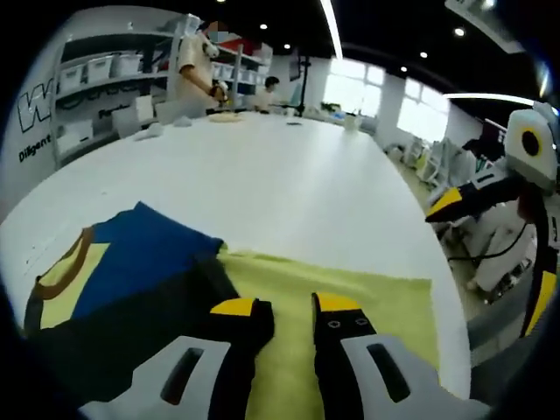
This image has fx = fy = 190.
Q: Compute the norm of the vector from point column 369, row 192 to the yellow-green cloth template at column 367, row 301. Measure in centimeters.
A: 25.4 cm.
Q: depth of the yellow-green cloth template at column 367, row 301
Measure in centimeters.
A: 14.5 cm.
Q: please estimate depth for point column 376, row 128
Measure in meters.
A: 4.730 m.
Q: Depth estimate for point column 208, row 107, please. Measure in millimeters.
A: 1198 mm.
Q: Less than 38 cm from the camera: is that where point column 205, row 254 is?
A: Yes.
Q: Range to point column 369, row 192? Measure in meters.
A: 0.348 m.
